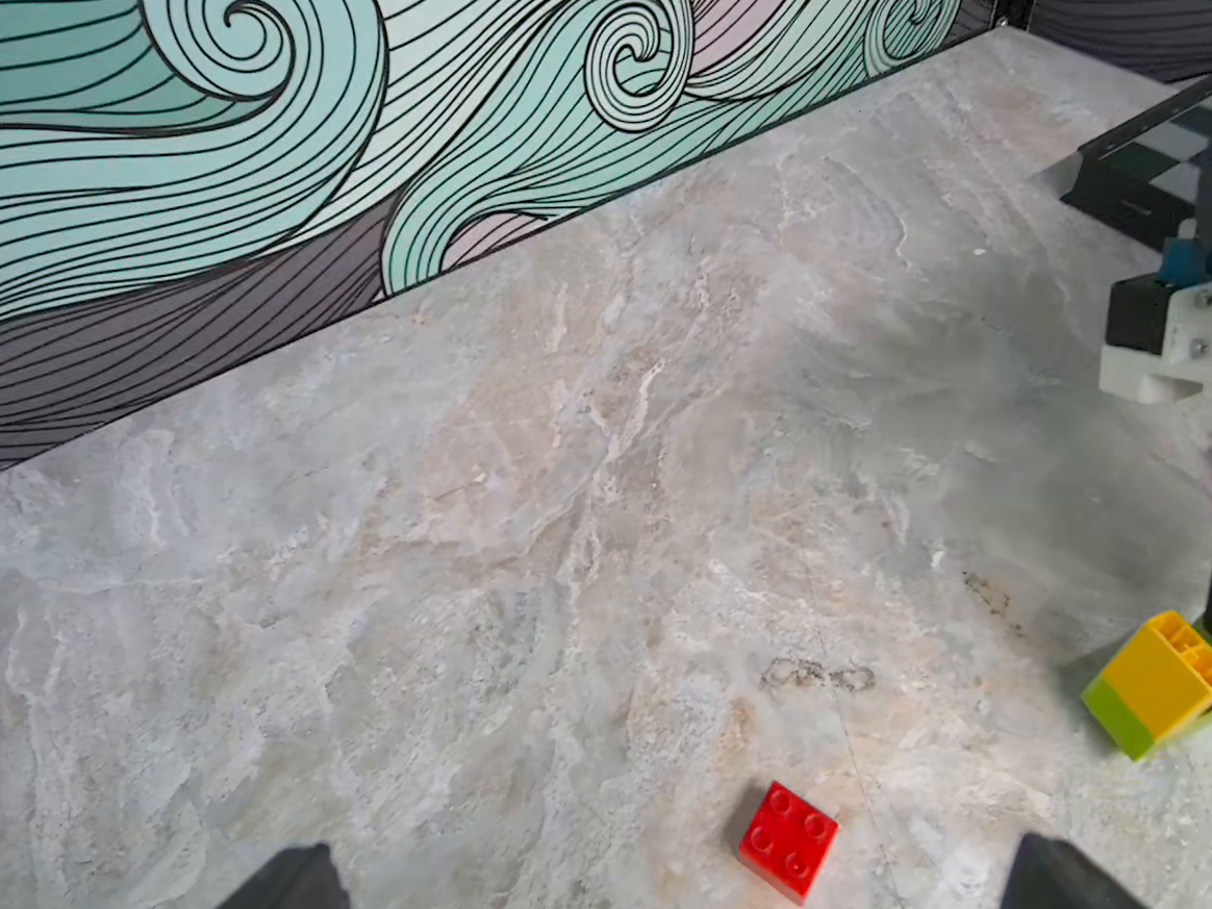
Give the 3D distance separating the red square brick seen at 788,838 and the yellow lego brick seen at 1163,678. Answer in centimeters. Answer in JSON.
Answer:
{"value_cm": 16.4}
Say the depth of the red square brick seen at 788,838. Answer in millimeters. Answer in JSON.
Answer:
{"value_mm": 293}
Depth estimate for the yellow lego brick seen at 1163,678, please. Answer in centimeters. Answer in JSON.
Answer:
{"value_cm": 28.4}
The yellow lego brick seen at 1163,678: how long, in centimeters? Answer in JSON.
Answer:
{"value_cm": 5.5}
